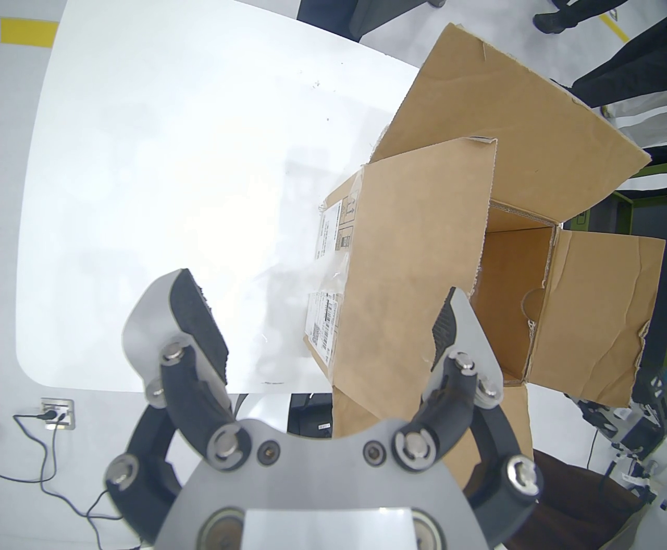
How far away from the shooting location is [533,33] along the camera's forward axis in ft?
4.51

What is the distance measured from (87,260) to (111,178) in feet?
0.38

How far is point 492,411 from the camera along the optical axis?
80 mm

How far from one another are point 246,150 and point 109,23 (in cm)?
25.4

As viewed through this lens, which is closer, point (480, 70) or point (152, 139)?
point (480, 70)

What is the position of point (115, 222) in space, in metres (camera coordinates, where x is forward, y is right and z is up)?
(0.329, -0.285, 0.076)

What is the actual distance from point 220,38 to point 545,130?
435 mm

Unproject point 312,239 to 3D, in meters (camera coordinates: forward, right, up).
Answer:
(0.406, -0.017, 0.063)

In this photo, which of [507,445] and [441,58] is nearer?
[507,445]

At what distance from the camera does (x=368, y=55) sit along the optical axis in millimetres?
400

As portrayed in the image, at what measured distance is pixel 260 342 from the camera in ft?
1.31

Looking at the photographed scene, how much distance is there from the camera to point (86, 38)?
29.3 centimetres

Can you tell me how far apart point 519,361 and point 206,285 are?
0.48 meters

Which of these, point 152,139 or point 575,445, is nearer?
point 152,139

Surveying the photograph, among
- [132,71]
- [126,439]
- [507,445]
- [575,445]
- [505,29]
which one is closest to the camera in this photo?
[507,445]

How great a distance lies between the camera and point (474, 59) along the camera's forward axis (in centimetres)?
16.5

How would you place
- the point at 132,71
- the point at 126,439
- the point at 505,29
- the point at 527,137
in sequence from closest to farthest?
the point at 527,137 < the point at 132,71 < the point at 126,439 < the point at 505,29

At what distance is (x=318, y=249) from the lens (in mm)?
403

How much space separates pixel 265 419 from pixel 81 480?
0.85m

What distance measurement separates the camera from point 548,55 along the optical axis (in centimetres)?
142.6

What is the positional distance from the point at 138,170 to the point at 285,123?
22.1 cm

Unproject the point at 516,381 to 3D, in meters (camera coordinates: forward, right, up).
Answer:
(0.343, 0.277, -0.148)

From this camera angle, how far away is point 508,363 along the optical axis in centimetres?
36.9
